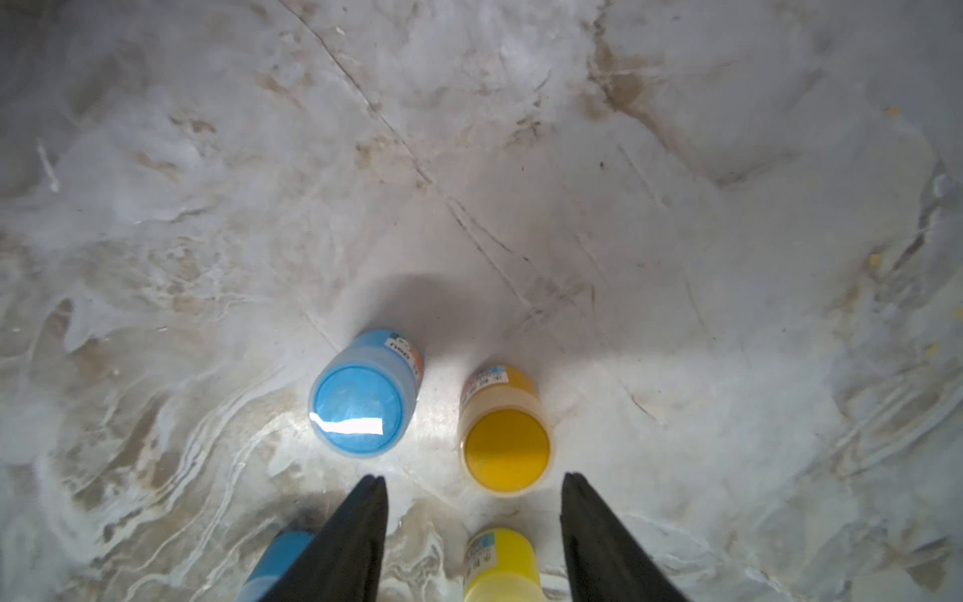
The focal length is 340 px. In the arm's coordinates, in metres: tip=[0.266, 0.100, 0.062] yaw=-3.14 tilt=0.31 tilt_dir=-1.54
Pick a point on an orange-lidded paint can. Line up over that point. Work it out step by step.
Orange-lidded paint can: pixel (505, 448)
Going straight down, the gripper lands at: (477, 449)
Gap right in the picture ≈ 0.010 m
Gap up in the picture ≈ 0.001 m
Picture right, in the arm's axes = (cos(yaw), sin(yaw)) = (cos(-3.14), sin(-3.14)) = (-1.000, -0.002)
Picture up, in the arm's axes = (-sin(yaw), cos(yaw)) = (0.002, -1.000)
Move = gap right × picture right + gap up × picture up = 0.010 × (-1.000, -0.002) + 0.001 × (0.002, -1.000) = (-0.010, -0.001) m
Target = tip + move = (0.266, 0.100) + (-0.010, -0.001) = (0.256, 0.099) m
Distance to move = √((-0.010)² + (-0.001)²) = 0.010 m
Lined up before moving (within 0.02 m)? 0.010 < 0.02, so yes
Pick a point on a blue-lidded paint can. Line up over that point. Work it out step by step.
Blue-lidded paint can: pixel (359, 406)
Going straight down, the gripper lands at: (477, 449)
Gap right in the picture ≈ -0.039 m
Gap up in the picture ≈ 0.016 m
Picture right, in the arm's axes = (cos(yaw), sin(yaw)) = (cos(-3.14), sin(-3.14)) = (-1.000, -0.002)
Picture up, in the arm's axes = (-sin(yaw), cos(yaw)) = (0.002, -1.000)
Move = gap right × picture right + gap up × picture up = -0.039 × (-1.000, -0.002) + 0.016 × (0.002, -1.000) = (0.039, -0.016) m
Target = tip + move = (0.266, 0.100) + (0.039, -0.016) = (0.305, 0.084) m
Distance to move = √(0.039² + (-0.016)²) = 0.042 m
Lined up before moving (within 0.02 m)? 0.042 ≥ 0.02, so no
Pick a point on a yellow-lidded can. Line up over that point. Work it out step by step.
Yellow-lidded can: pixel (500, 566)
Going straight down, the gripper lands at: (477, 449)
Gap right in the picture ≈ 0.010 m
Gap up in the picture ≈ -0.058 m
Picture right, in the arm's axes = (cos(yaw), sin(yaw)) = (cos(-3.14), sin(-3.14)) = (-1.000, -0.002)
Picture up, in the arm's axes = (-sin(yaw), cos(yaw)) = (0.002, -1.000)
Move = gap right × picture right + gap up × picture up = 0.010 × (-1.000, -0.002) + (-0.058) × (0.002, -1.000) = (-0.010, 0.058) m
Target = tip + move = (0.266, 0.100) + (-0.010, 0.058) = (0.256, 0.158) m
Distance to move = √((-0.010)² + 0.058²) = 0.059 m
Lined up before moving (within 0.02 m)? 0.059 ≥ 0.02, so no
